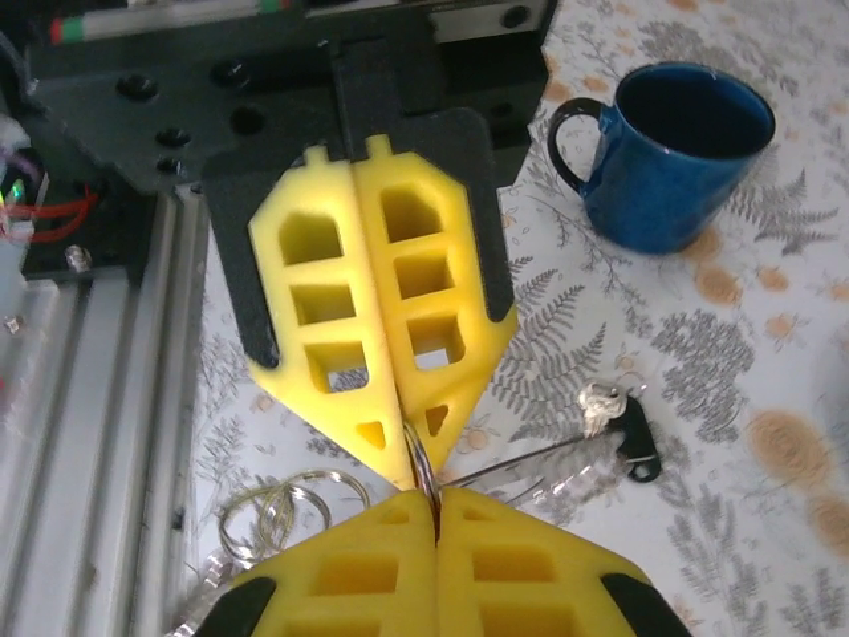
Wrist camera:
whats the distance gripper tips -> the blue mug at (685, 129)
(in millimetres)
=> 331 mm
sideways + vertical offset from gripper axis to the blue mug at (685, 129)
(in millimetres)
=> 168 mm to the right; 42 mm up
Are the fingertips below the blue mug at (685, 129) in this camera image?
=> yes
